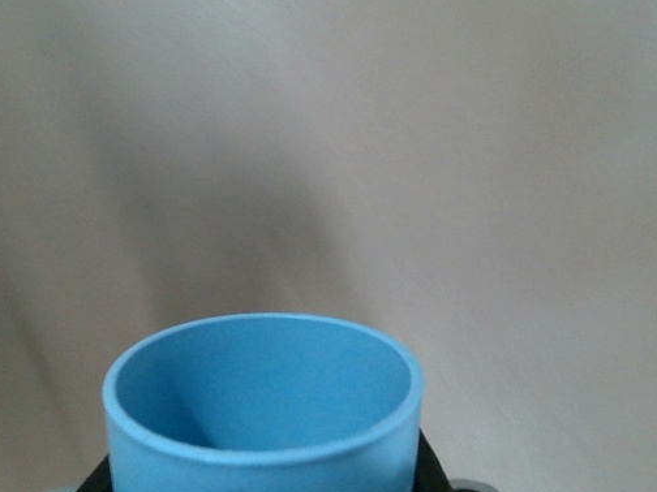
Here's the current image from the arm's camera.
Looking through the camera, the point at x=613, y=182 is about 290 millimetres away.
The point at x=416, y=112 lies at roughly 298 millimetres from the camera.
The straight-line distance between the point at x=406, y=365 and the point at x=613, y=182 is 227 millimetres.
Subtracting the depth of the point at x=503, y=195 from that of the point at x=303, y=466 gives -204 millimetres.
